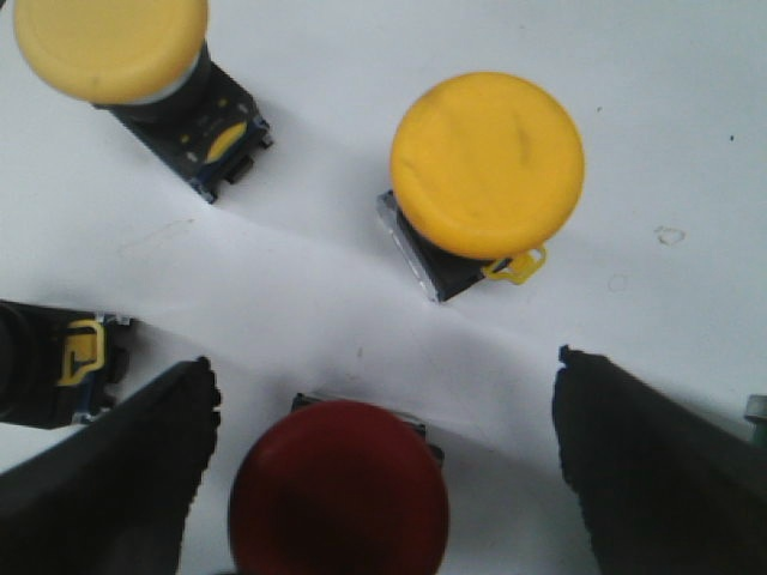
If the red button located at [339, 494] got shoved away from the yellow button located at [488, 168], would it move to the right from the camera's view?
No.

Which of the yellow button located at [488, 168] or the red button located at [339, 494] leaves more empty space between itself and the top of the image?
The red button.

Starting above the red button located at [339, 494], does the gripper need to move left in the image to reach the yellow button located at [488, 168]?
No.

A scan reads the image's pixels row by row starting from the bottom. Which does it reach first, the red button located at [339, 494] or the yellow button located at [488, 168]?
The red button.

